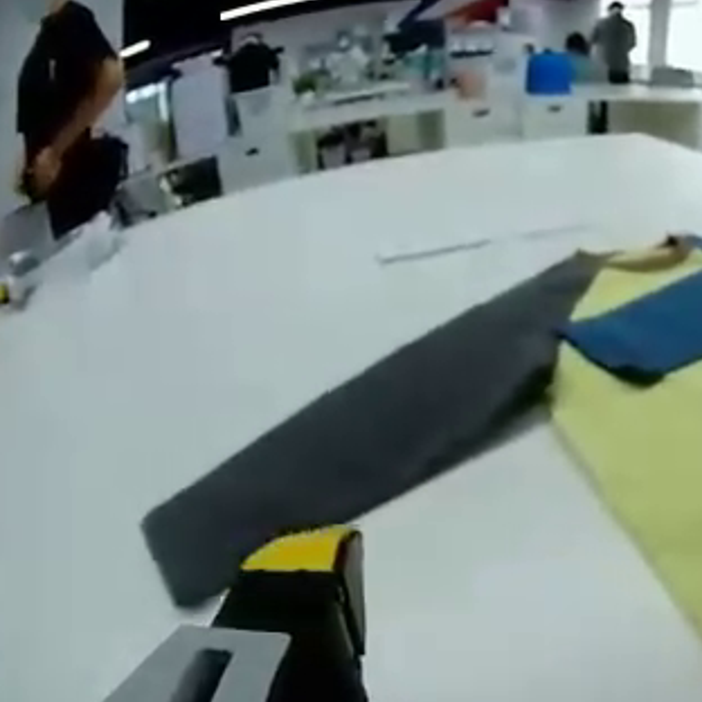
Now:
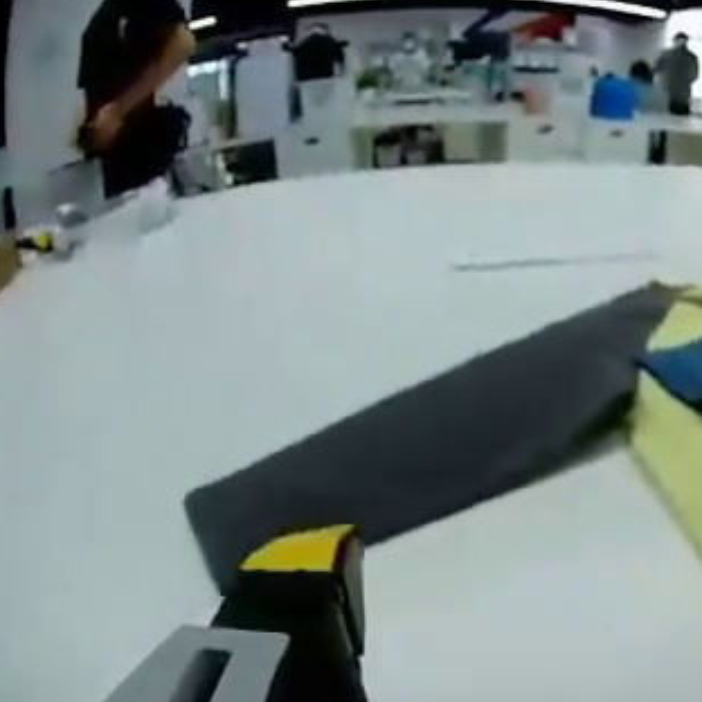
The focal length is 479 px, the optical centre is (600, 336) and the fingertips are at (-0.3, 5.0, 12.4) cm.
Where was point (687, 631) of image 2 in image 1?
[619, 609]
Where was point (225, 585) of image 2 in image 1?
[188, 598]
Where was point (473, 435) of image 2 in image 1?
[397, 426]
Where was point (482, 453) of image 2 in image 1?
[405, 443]
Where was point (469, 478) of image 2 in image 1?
[393, 469]
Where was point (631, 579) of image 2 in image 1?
[553, 555]
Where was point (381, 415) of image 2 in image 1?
[310, 417]
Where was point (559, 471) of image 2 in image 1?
[480, 453]
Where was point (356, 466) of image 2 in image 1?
[309, 466]
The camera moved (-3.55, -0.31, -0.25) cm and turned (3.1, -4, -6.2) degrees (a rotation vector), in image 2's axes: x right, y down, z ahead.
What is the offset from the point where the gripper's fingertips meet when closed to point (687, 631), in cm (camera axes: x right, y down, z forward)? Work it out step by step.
Match in image 1: (619, 609)
Lens distortion: too large to triangulate
Estimated depth ≈ 18.9 cm
Right of the camera ≈ 4.0 cm
Down from the camera ≈ 13.7 cm
From the fingertips = (right, down, depth) - fingertips = (4.0, 13.7, 18.9) - (-0.3, 5.0, 12.4) = (4.3, 8.7, 6.5) cm
Is that point where the fingertips would close? no
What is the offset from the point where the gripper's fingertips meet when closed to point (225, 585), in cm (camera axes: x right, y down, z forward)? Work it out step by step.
Match in image 1: (188, 598)
Lens distortion: too large to triangulate
Estimated depth ≈ 16.3 cm
Right of the camera ≈ -19.3 cm
Down from the camera ≈ 12.9 cm
From the fingertips = (right, down, depth) - fingertips = (-19.3, 12.9, 16.3) - (-0.3, 5.0, 12.4) = (-19.0, 7.9, 3.9) cm
Is that point where the fingertips would close? no
